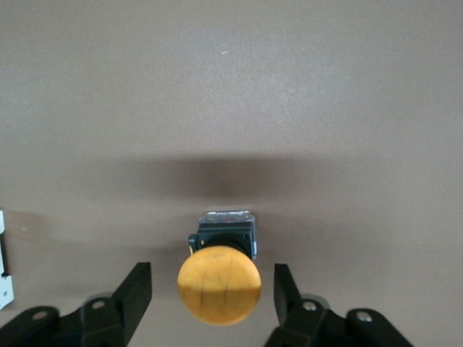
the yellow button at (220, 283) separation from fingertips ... 3.9 cm
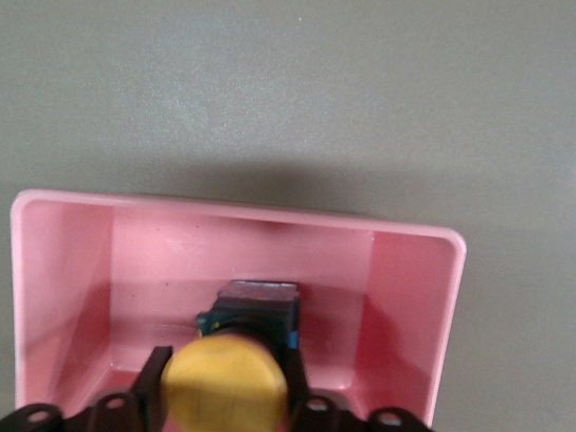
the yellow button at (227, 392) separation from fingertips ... 4.7 cm
